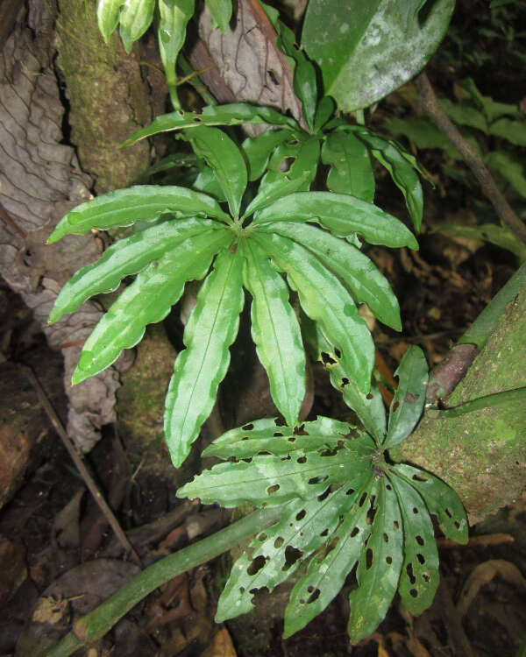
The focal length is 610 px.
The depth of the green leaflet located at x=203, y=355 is 33.8 centimeters.
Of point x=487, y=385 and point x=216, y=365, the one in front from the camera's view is point x=216, y=365.
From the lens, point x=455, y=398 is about 41.1 centimeters away.
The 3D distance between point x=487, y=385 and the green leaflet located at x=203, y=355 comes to 18.3 centimeters.
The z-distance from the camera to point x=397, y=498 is 41.0 centimeters.
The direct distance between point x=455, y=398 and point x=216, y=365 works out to 17.4 centimeters.
